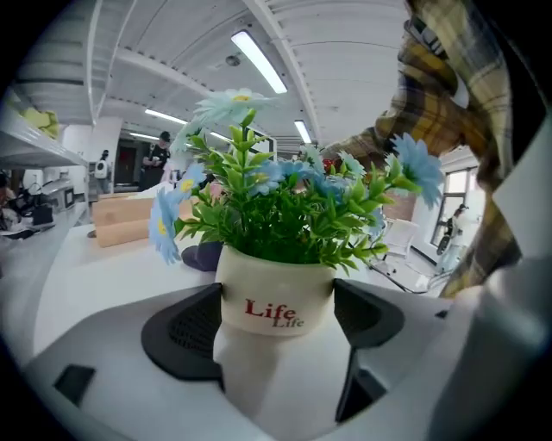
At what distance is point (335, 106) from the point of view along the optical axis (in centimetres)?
207.9

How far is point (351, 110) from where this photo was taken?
2.047 m

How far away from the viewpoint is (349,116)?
226.6 centimetres

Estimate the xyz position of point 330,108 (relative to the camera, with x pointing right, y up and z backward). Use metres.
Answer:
(1.123, 2.431, -2.181)

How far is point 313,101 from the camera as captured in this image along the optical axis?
2.088 meters

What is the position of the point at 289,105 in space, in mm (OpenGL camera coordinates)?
(246, 2633, -2400)

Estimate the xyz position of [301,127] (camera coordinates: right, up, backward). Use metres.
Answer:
(0.559, 2.275, -2.775)

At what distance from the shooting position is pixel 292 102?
2.276 meters

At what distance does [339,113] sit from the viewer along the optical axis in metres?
2.263

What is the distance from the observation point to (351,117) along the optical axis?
2279 millimetres

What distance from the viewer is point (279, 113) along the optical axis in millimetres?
2786

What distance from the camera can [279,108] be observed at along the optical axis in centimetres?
259.8
